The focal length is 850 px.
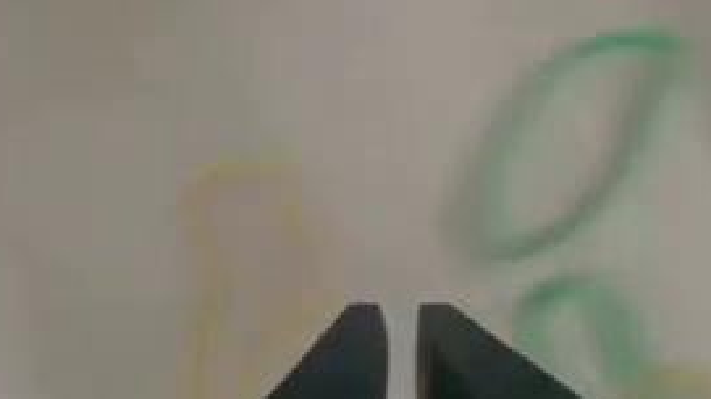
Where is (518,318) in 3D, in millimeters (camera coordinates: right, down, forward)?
(43, 32, 230)

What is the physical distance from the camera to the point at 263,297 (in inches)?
8.72

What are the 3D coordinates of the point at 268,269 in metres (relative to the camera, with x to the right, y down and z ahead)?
(-0.023, 0.018, 0.222)

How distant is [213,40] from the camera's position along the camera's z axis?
0.732ft

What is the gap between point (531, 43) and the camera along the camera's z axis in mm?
234

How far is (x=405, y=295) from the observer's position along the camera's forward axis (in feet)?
0.742

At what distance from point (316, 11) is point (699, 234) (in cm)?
11.9

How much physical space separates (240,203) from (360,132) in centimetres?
3.7

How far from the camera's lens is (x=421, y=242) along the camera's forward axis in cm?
22.7

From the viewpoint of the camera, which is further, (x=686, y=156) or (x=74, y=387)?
(x=686, y=156)

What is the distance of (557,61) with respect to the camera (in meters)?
0.235

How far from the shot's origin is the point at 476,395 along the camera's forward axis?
8.0 centimetres

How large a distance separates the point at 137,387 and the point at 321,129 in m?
0.082

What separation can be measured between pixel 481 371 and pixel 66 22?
17.1 centimetres

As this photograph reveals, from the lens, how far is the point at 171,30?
0.222 metres

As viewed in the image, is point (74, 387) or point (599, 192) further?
point (599, 192)

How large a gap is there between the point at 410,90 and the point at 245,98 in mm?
44

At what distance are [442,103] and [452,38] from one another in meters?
0.018

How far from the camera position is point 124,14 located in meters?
0.220

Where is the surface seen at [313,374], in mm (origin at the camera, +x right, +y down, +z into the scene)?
(-4, 17, 84)
